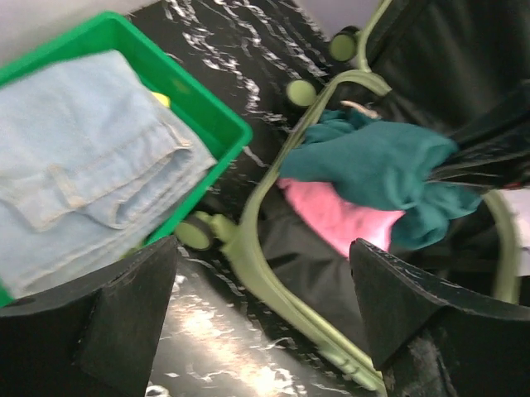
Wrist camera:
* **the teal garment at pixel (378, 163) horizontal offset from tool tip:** 9 centimetres to the right
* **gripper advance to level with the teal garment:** 11 centimetres
